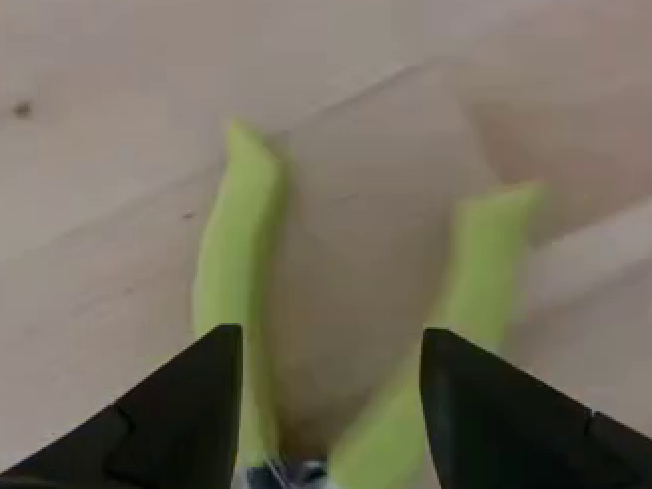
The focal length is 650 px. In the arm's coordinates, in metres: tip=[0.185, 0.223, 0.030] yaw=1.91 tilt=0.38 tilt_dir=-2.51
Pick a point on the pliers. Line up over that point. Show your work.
Pliers: at (245, 283)
Going straight down, the gripper lands at: (333, 327)
Error right in the image: about -0.019 m
Error up in the image: about 0.011 m
Image right, in the arm's axes = (cos(yaw), sin(yaw)) = (cos(1.91), sin(1.91)) = (-0.333, 0.943)
Image up, in the arm's axes = (-sin(yaw), cos(yaw)) = (-0.943, -0.333)
Move = error right * image right + error up * image up = -0.019 * (-0.333, 0.943) + 0.011 * (-0.943, -0.333) = (-0.004, -0.022) m
New position = tip + move = (0.185, 0.223) + (-0.004, -0.022) = (0.181, 0.201) m
Distance to move = sqrt((-0.004)^2 + (-0.022)^2) = 0.022 m
Lined up before moving (within 0.02 m)? 0.022 >= 0.02, so no
